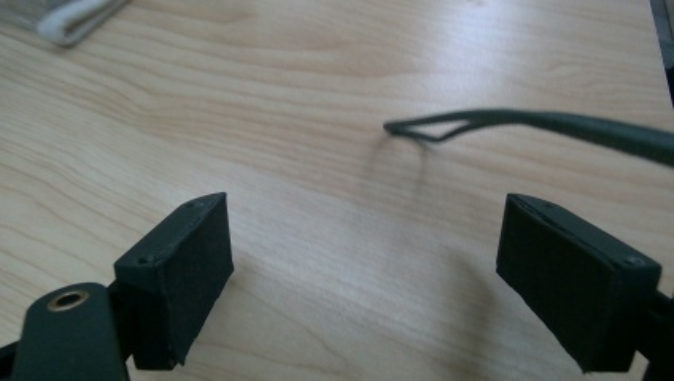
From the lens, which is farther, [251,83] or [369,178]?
[251,83]

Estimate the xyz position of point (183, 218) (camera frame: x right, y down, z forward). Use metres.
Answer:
(-0.034, 0.006, 0.077)

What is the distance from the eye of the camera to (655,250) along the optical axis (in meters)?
0.12

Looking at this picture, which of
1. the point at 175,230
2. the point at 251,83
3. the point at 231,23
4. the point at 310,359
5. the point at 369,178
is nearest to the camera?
the point at 175,230

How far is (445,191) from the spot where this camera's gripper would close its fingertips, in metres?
0.03

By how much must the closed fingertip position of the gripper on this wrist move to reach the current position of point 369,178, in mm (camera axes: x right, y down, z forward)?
(3, -11, 13)

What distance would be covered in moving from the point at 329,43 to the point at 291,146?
2.54 inches

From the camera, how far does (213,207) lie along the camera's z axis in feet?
0.27

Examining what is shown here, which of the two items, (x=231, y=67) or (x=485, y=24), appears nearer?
(x=231, y=67)

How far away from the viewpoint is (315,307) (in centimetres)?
10.1

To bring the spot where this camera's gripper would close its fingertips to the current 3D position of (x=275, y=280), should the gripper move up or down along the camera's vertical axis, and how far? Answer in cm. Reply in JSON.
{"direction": "down", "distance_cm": 2.1}

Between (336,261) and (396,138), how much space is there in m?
0.06

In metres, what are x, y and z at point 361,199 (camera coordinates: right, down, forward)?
(0.009, 0.003, 0.121)

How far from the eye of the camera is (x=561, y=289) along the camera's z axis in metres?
0.07

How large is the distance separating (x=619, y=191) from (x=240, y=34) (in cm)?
17.3

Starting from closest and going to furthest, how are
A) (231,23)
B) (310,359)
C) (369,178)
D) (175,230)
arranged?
1. (175,230)
2. (310,359)
3. (369,178)
4. (231,23)

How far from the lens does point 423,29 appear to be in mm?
174

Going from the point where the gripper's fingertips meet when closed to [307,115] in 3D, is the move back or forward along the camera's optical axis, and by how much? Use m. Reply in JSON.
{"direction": "forward", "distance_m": 0.028}

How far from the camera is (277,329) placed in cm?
9.8

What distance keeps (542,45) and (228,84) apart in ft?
0.51

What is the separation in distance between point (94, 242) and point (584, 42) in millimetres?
233

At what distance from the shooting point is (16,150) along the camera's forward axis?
0.411ft

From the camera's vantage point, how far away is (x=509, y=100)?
150 millimetres

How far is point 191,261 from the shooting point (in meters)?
0.07

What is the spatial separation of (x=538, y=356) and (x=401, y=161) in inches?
2.93

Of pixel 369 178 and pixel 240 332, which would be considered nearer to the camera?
pixel 240 332

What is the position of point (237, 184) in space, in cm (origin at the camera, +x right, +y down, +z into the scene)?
(-3.5, -0.2, 12.2)
